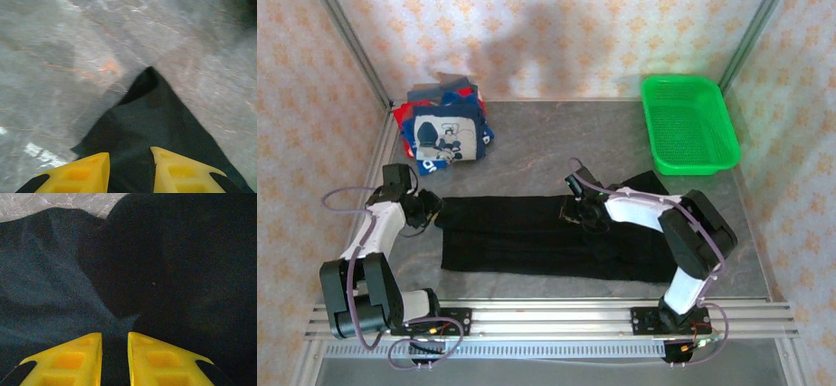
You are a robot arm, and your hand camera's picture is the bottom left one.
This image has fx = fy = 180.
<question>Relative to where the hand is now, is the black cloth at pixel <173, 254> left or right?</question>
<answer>Right</answer>
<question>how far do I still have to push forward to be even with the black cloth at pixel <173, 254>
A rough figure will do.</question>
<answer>About 9 mm</answer>
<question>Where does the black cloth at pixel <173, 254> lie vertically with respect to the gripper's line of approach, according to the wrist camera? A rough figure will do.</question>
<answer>Up by 43 mm</answer>
